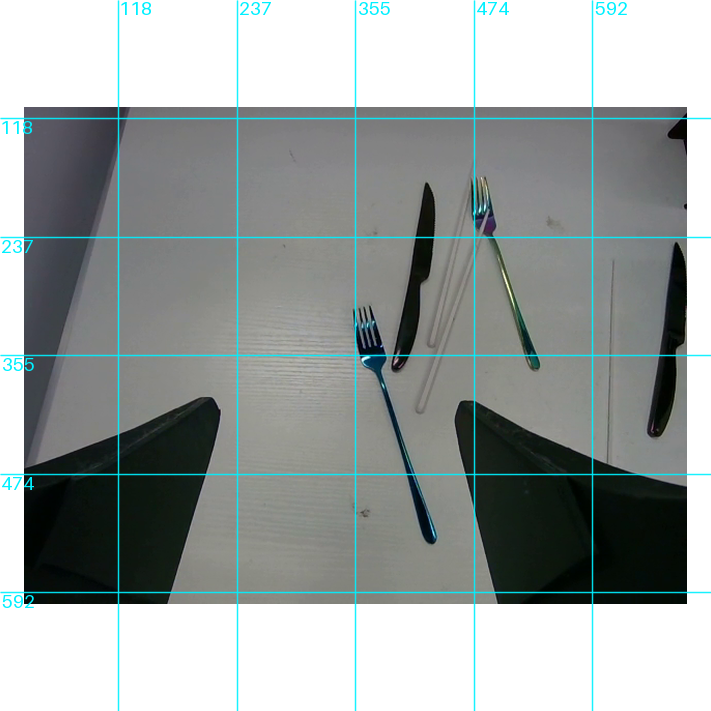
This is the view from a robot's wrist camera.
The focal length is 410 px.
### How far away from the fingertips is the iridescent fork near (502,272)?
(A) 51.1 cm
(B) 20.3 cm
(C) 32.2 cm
(C) 32.2 cm

